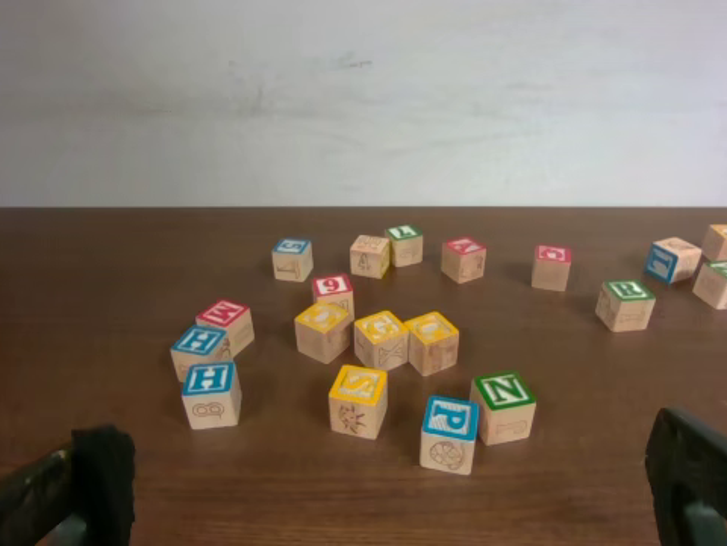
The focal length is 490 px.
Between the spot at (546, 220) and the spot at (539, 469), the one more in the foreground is the spot at (539, 469).
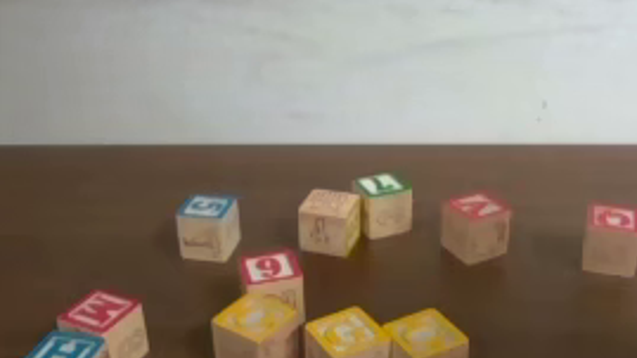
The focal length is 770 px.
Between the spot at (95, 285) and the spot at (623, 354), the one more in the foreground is the spot at (623, 354).
